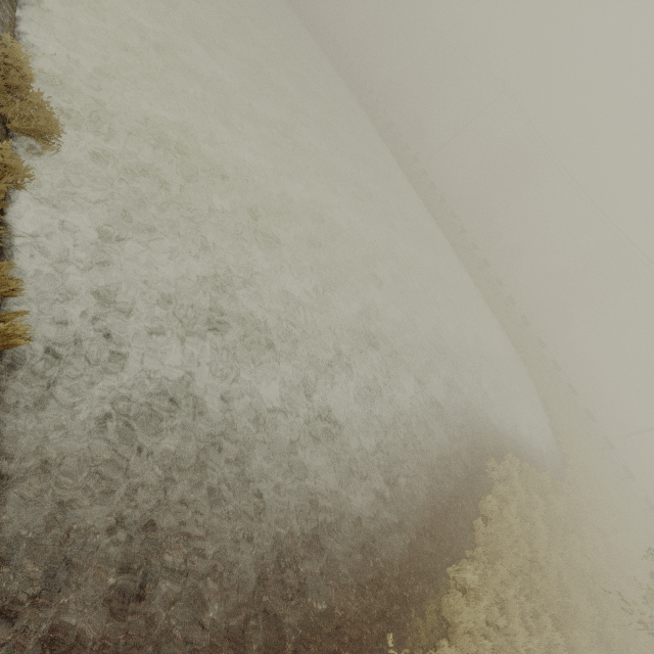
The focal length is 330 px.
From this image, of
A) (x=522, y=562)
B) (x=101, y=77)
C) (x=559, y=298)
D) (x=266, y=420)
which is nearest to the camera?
(x=266, y=420)

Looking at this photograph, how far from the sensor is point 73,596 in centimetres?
311

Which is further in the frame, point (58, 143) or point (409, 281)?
point (409, 281)

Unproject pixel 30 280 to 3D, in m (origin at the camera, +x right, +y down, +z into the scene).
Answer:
(-4.02, -0.63, 4.43)

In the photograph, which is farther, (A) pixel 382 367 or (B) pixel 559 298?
(B) pixel 559 298

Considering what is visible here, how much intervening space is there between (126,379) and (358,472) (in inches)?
177

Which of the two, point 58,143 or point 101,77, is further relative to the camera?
point 101,77

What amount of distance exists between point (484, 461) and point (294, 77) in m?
25.8

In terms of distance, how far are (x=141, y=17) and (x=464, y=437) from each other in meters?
18.2

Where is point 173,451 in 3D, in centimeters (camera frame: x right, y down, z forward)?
(-208, 168, 443)

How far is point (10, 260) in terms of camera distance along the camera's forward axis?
4.29 m

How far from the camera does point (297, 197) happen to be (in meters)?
12.3

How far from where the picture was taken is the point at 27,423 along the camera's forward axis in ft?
11.8

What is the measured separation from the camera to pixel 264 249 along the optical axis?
878cm

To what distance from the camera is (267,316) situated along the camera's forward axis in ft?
24.1

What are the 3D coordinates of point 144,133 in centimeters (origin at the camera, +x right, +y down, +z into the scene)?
(-451, -479, 809)

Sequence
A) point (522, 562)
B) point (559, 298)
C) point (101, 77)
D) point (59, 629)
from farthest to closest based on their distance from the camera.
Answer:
point (559, 298) → point (101, 77) → point (522, 562) → point (59, 629)

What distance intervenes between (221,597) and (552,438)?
63.1 feet
